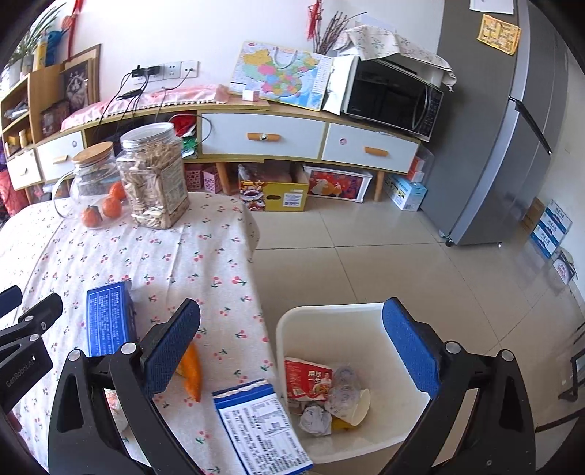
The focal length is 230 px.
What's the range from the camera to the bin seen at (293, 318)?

I'd say 30.8 cm.

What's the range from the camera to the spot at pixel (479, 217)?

I'd say 79.9 cm.

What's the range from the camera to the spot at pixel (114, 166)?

I'd say 28.1 cm.

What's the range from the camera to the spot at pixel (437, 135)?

I'd say 92.6 cm.

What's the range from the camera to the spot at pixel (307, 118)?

I'd say 77.1 cm.

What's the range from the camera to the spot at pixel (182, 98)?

I'd say 64.9 cm.

